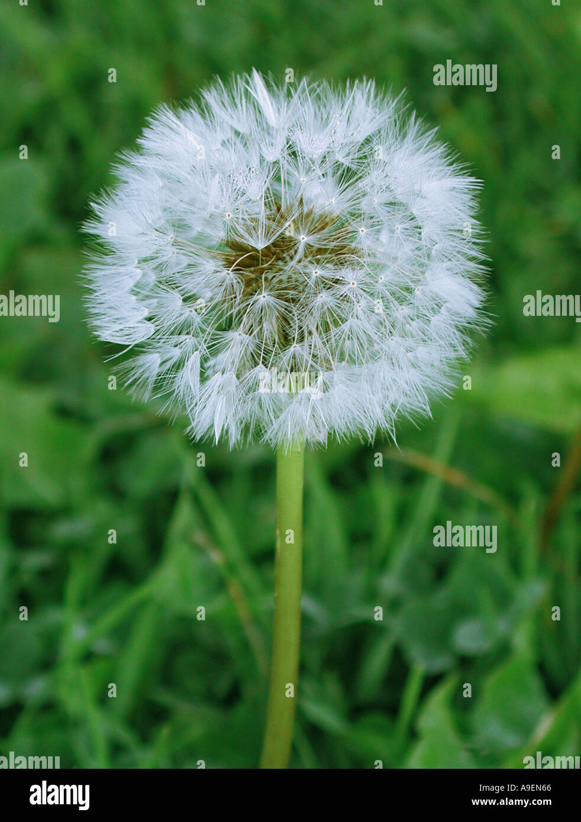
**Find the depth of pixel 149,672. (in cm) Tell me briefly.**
21.1 centimeters or so.

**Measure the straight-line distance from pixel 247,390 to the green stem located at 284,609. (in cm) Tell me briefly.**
About 2.7 centimeters.

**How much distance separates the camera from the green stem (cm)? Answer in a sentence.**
It's about 15.9 centimeters away.

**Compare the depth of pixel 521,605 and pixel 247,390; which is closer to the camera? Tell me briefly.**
Going with pixel 247,390.

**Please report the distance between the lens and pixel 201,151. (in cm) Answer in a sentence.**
The depth is 16.5 centimeters.

